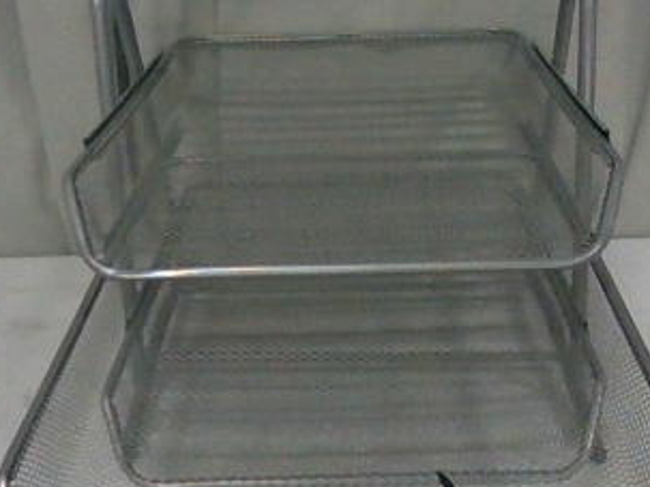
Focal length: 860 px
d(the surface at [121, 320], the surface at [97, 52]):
168 mm.
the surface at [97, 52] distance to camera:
518 mm.
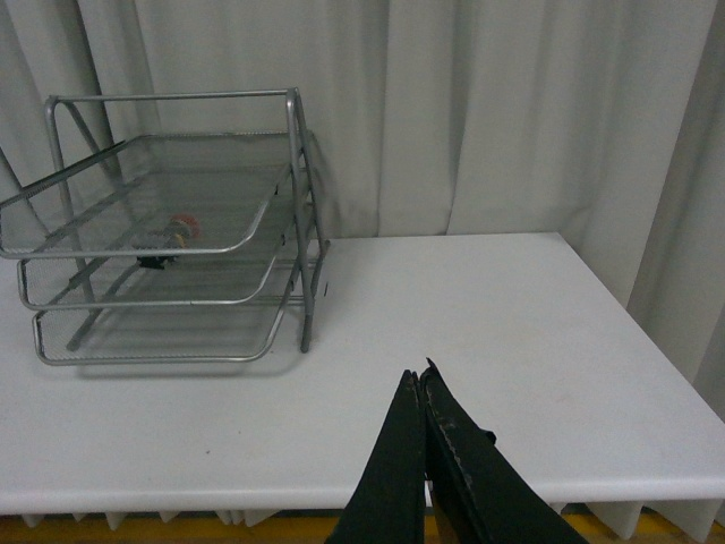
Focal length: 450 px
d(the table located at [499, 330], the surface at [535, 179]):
285 mm.
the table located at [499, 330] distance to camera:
551 mm.
